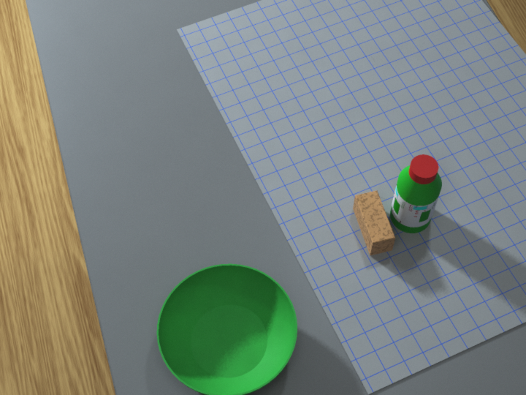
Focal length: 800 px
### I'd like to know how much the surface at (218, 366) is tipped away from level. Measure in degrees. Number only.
0

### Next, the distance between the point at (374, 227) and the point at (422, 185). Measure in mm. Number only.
78

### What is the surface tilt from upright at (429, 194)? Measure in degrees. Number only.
28

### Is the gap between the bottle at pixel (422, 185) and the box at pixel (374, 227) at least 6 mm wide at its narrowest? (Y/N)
Y

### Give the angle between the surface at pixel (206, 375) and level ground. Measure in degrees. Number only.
35

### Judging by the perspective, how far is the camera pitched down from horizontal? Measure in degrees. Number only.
59

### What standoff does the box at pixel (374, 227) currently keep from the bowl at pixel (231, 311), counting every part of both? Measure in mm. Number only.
117

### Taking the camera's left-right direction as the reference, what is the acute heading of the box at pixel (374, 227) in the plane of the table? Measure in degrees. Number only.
76

